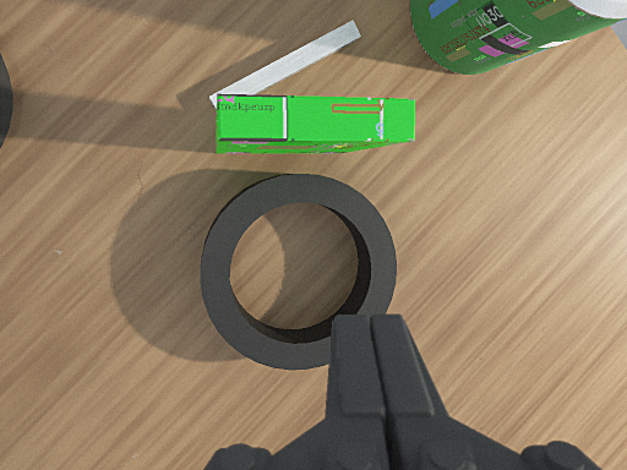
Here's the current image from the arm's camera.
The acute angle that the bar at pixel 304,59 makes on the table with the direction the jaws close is 28 degrees.
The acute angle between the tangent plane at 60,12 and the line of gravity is 90 degrees.
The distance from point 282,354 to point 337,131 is 0.14 m.
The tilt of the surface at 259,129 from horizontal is 0 degrees.
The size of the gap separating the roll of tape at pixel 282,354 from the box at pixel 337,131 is 0.01 m.
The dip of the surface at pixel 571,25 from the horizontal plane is 90 degrees.
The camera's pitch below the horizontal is 76 degrees.
